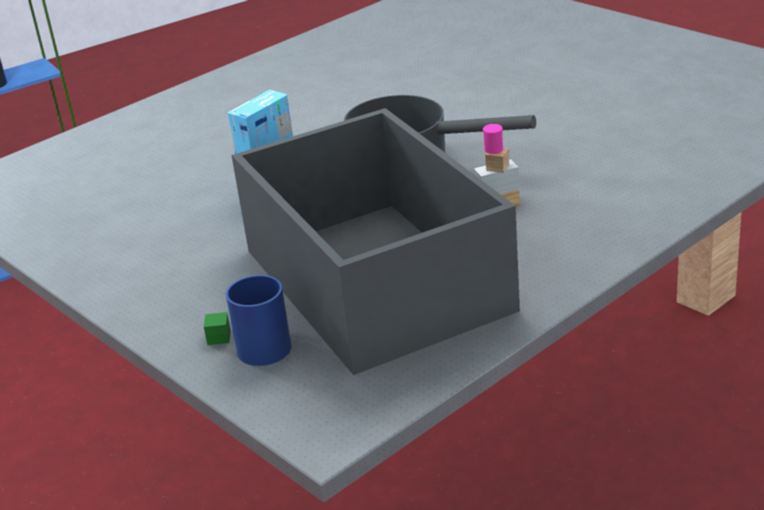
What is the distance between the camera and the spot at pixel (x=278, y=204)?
I'd say 5 ft.
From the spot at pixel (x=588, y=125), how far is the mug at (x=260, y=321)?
roughly 3 ft
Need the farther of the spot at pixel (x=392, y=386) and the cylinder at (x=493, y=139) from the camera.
The cylinder at (x=493, y=139) is further.
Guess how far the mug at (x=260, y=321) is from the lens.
Maybe 5 ft.
